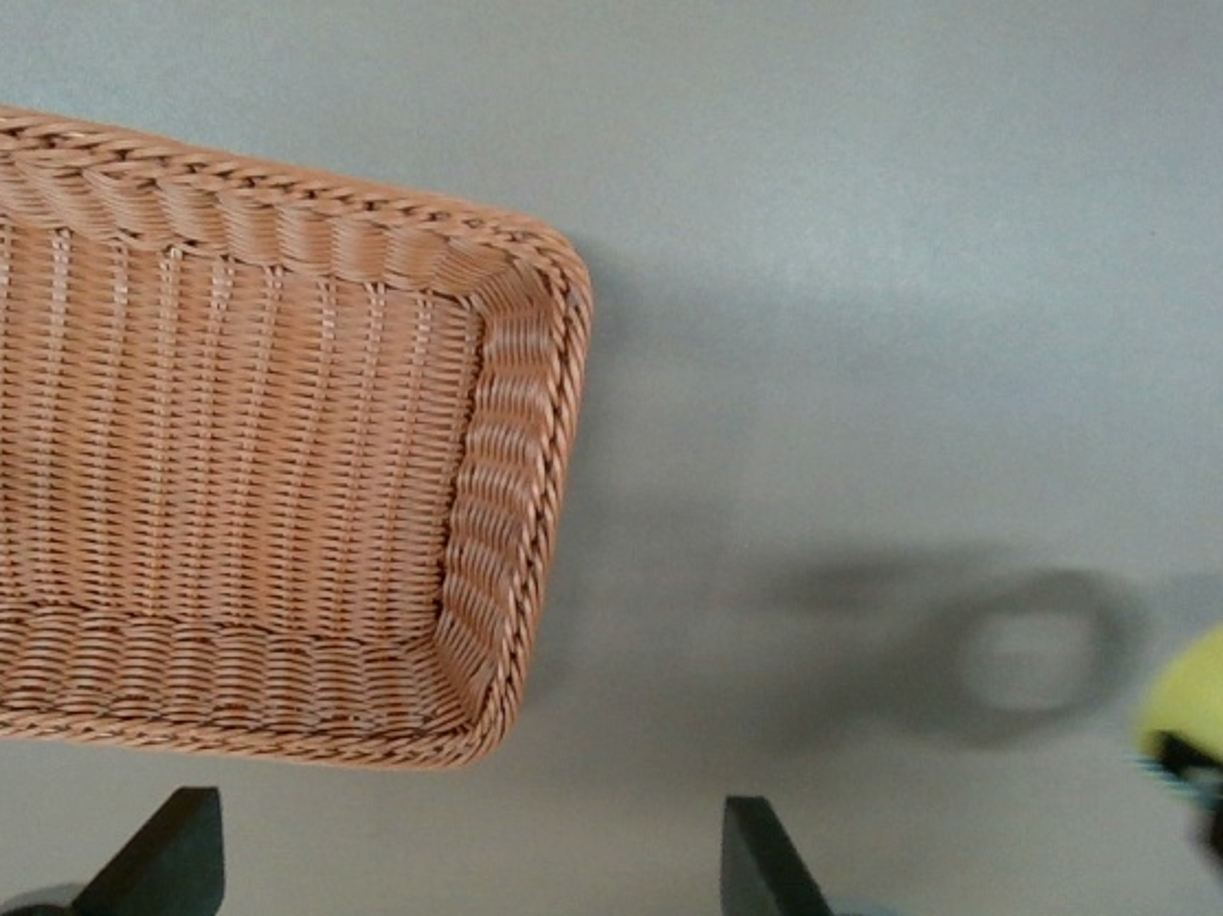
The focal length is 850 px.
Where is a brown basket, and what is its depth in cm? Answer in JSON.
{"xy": [196, 438], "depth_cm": 38.5}
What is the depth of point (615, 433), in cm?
42.4
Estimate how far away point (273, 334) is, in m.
0.375
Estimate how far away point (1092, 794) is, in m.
0.552
